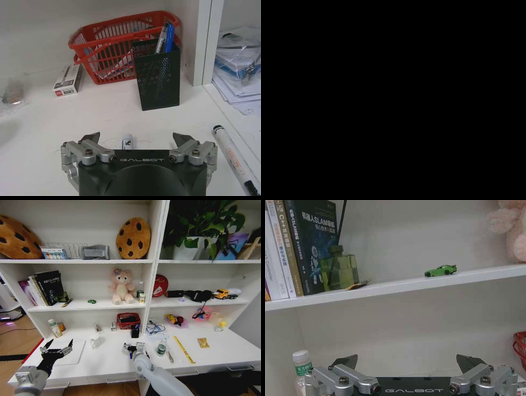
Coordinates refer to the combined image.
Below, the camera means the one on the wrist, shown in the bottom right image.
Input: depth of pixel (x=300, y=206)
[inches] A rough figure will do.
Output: Approximately 20 in.
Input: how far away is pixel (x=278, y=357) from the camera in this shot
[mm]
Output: 603 mm, roughly.
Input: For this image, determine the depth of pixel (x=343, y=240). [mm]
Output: It's 693 mm away.
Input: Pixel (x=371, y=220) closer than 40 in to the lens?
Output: yes
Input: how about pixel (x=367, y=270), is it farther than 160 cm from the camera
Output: no
